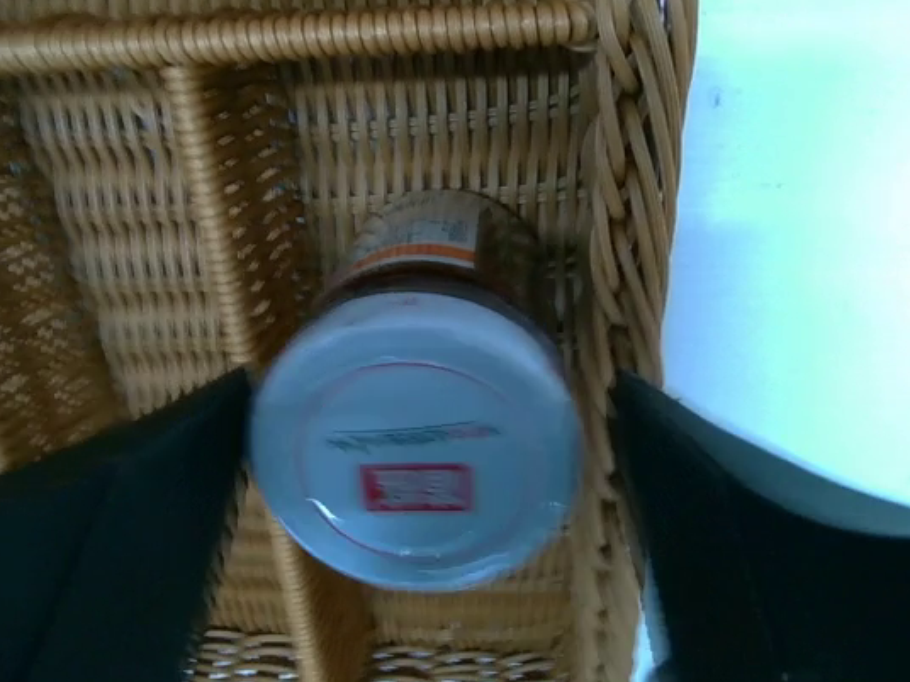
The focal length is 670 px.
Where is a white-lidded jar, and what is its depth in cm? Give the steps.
Pixel: (418, 435)
Edges: (252, 432), (559, 364)
Size in pixels = sqrt((559 - 252)^2 + (432 - 364)^2) = 314 px
Actual size: about 5.8 cm
Distance = focal length * actual size / size in pixels = 670 * 5.8 / 314 = 12.4 cm
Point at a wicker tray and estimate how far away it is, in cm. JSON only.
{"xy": [177, 85], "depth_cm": 14.0}
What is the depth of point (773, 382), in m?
0.222
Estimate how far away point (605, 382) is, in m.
0.159
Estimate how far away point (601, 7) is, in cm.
12.3
